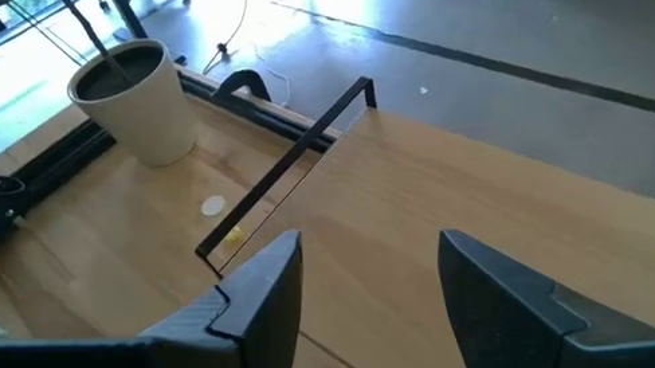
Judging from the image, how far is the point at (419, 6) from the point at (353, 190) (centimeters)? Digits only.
226.0

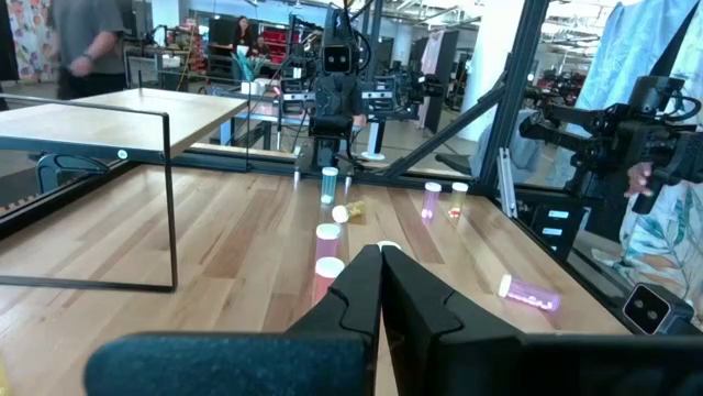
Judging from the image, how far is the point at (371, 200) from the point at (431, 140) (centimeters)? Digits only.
18.8

